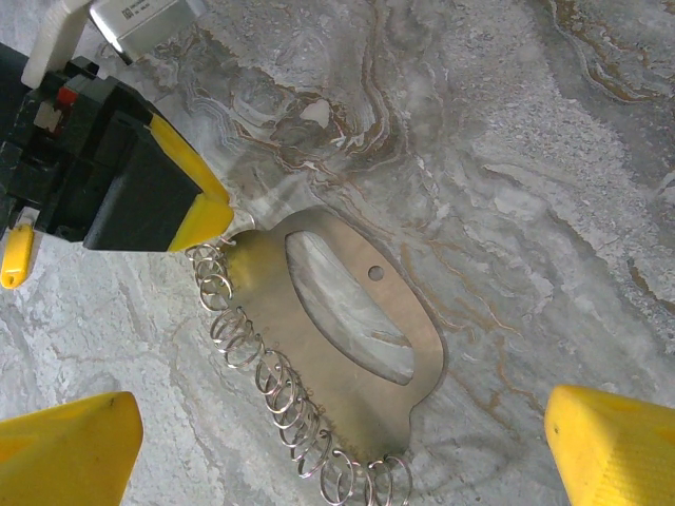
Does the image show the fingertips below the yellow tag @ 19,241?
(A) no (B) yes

B

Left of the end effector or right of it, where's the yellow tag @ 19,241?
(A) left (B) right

A

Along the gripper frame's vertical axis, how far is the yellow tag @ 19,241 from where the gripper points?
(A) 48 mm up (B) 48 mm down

B

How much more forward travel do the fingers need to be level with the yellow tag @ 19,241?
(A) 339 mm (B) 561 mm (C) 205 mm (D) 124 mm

C

